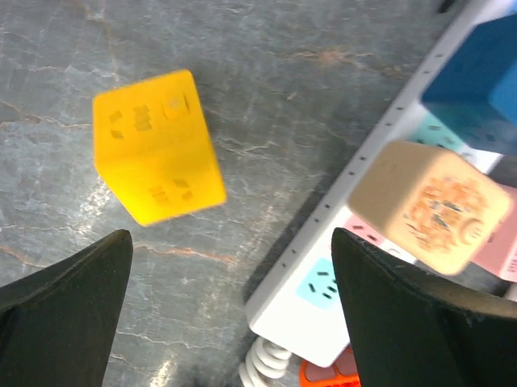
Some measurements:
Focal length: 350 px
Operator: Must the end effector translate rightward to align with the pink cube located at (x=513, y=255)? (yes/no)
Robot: Yes
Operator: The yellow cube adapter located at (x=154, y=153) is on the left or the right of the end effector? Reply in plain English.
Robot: To grasp the yellow cube adapter located at (x=154, y=153), the jaws have to slide left.
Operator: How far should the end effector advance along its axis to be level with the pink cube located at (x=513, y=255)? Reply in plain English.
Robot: The along-axis distance from the fingertips to the pink cube located at (x=513, y=255) works out to 32 mm.
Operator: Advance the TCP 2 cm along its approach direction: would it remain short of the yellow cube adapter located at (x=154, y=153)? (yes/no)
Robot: Yes
